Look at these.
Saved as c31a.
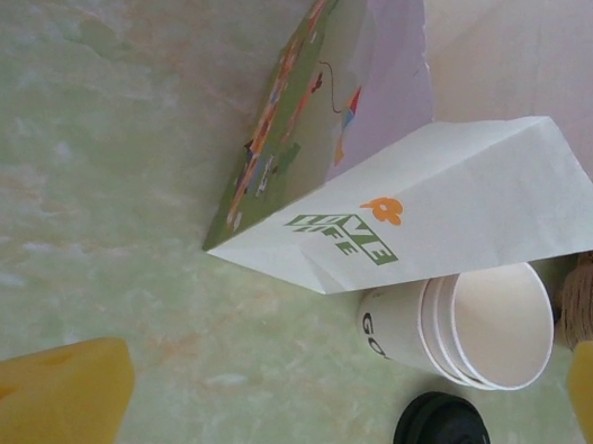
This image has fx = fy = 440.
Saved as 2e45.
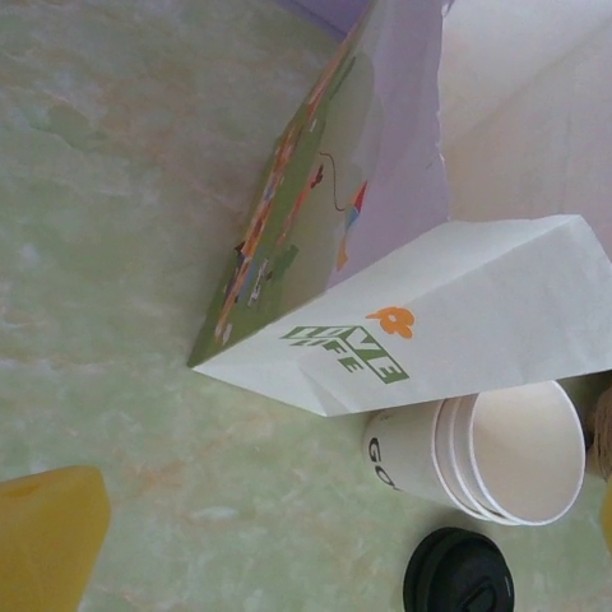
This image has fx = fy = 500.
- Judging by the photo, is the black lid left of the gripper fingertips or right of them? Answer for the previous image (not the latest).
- right
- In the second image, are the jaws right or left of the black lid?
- left
